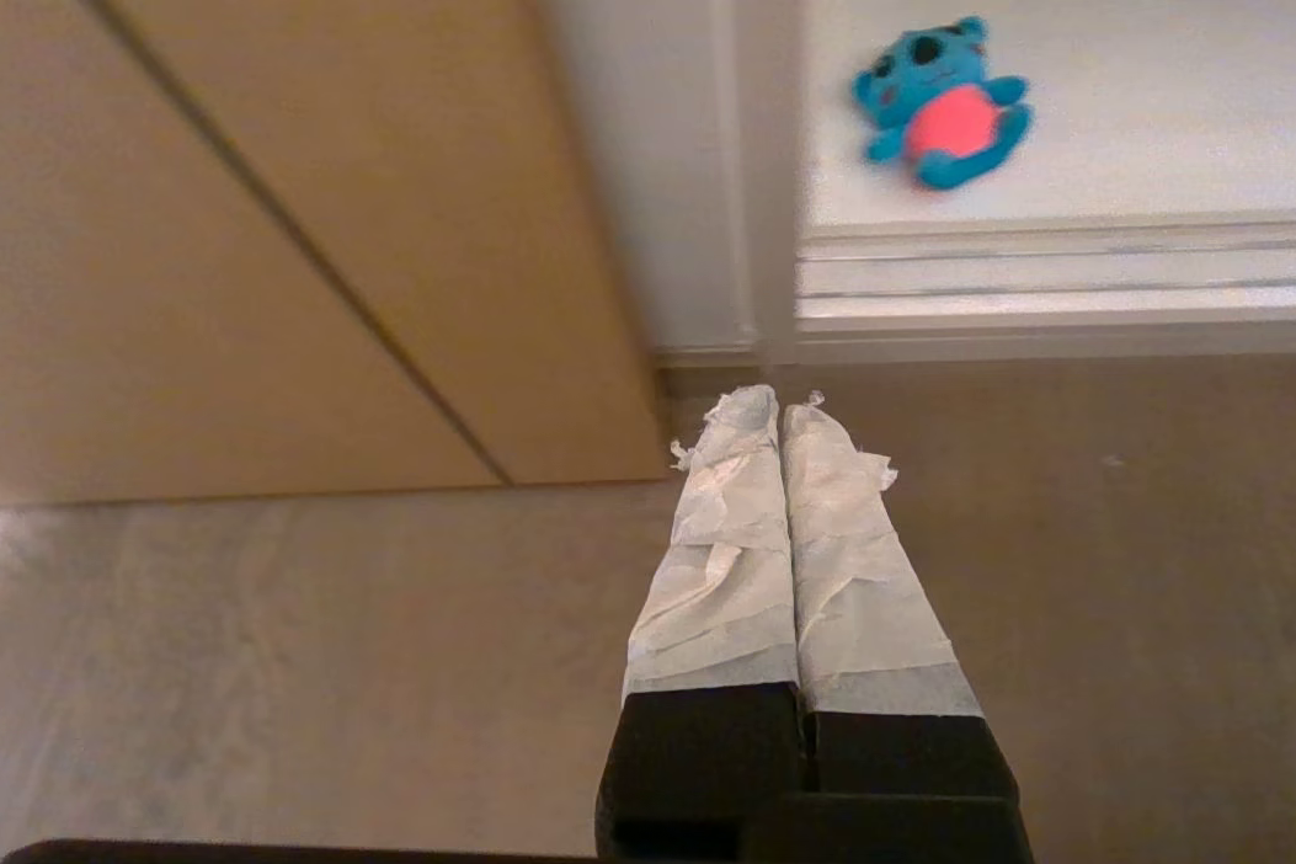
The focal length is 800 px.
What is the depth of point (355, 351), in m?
0.52
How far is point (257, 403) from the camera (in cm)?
58.6
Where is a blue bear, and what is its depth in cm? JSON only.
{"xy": [948, 115], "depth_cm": 70.5}
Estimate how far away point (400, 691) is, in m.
0.69
